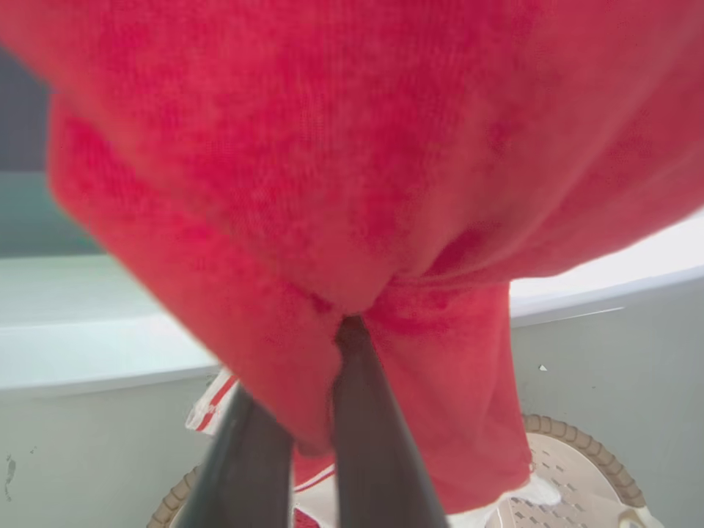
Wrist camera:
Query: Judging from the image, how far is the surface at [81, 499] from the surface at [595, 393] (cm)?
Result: 53.0 centimeters
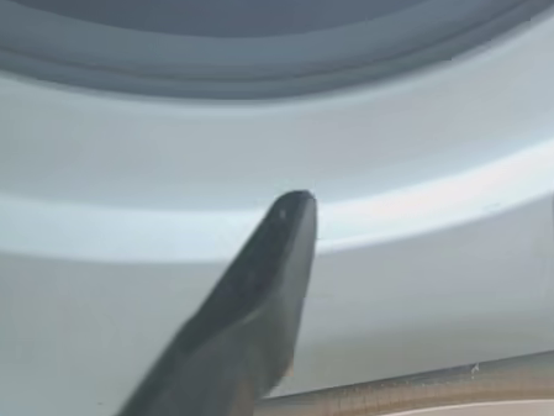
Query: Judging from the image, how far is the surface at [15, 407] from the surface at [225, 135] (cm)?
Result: 27.6 centimeters
